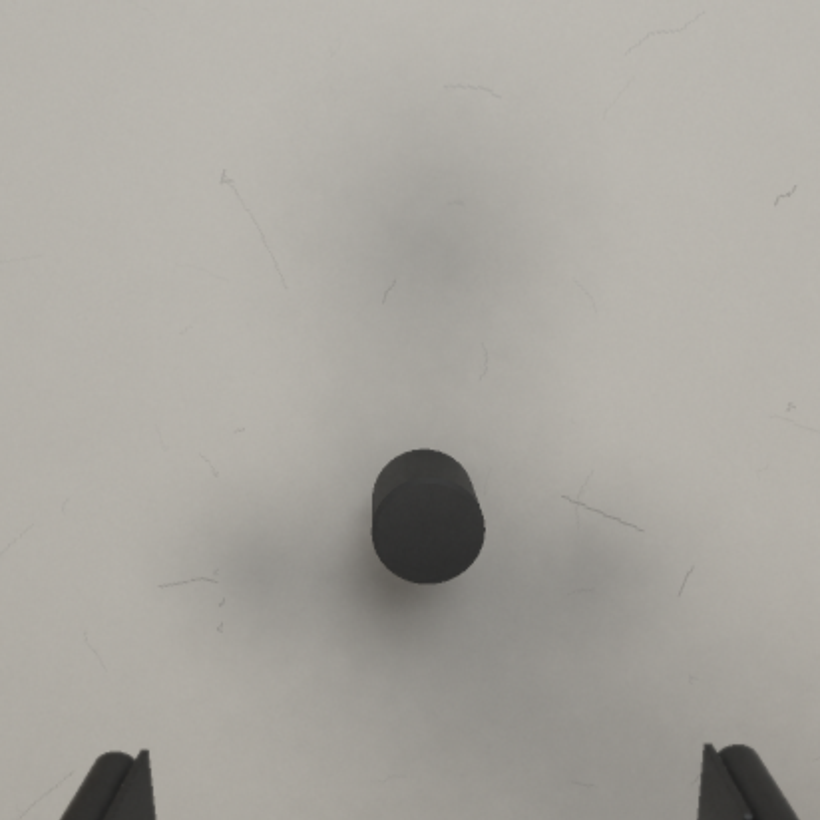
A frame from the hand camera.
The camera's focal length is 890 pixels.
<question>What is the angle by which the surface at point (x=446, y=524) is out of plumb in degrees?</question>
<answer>90</answer>
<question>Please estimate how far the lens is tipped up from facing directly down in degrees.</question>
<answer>12</answer>
